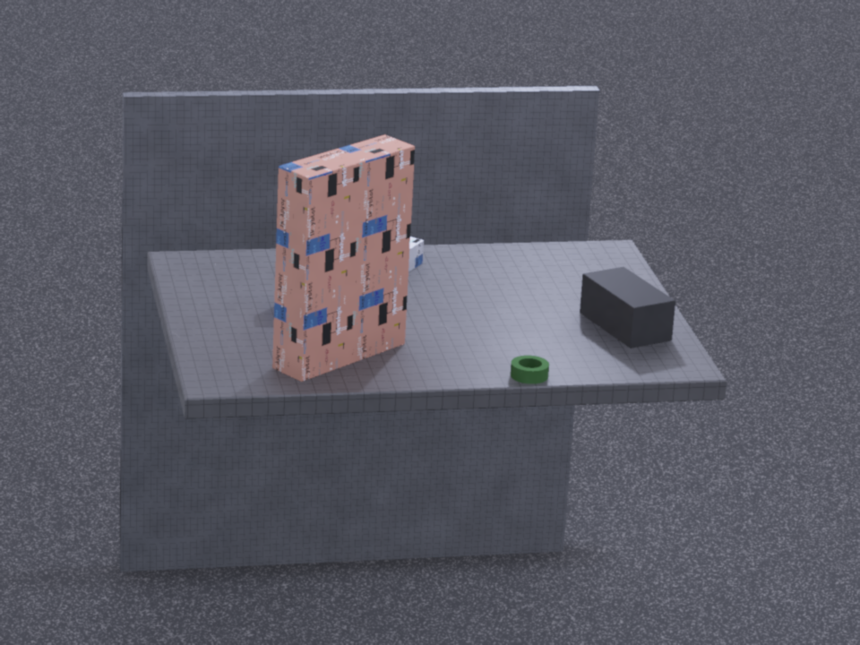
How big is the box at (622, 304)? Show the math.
Real size: about 15.6 cm
Edges: (582, 277), (672, 337)
Size in the image = sqrt((672 - 582)^2 + (337 - 277)^2) = 108 px
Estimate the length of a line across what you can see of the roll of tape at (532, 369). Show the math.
Real size: about 5.0 cm
Edges: (511, 369), (548, 369)
Size in the image = 548 - 511 = 37 px
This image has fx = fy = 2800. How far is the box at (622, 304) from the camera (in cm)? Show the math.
Depth = focal length * real size / size in the image = 2800 * 15.6 / 108 = 404.4 cm
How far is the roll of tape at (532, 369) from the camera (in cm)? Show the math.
Depth = focal length * real size / size in the image = 2800 * 5.0 / 37 = 378.4 cm
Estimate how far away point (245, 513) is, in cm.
464.8
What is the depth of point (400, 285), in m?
3.805
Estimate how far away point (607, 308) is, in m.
3.911
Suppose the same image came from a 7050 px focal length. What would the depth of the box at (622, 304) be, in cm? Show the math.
Depth = focal length * real size / size in the image = 7050 * 15.6 / 108 = 1018.3 cm
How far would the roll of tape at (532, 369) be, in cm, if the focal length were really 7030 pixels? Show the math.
Depth = focal length * real size / size in the image = 7030 * 5.0 / 37 = 950.0 cm
